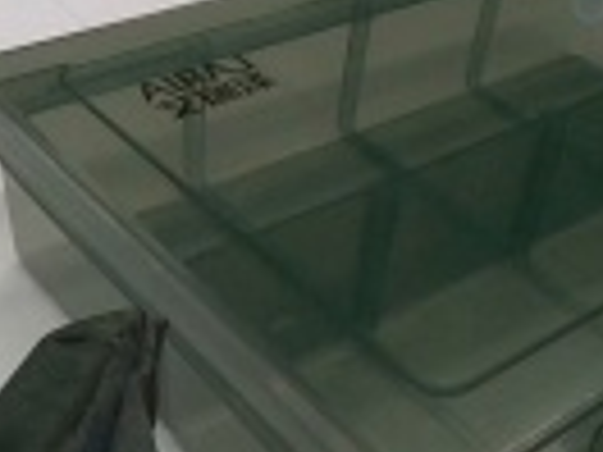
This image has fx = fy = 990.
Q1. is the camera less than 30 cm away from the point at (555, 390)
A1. Yes.

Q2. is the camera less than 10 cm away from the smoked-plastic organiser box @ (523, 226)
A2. No.

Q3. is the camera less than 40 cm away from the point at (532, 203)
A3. Yes.

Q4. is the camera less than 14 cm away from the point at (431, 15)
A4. No.

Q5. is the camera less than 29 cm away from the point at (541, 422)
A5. Yes.

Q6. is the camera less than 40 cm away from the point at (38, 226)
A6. Yes.

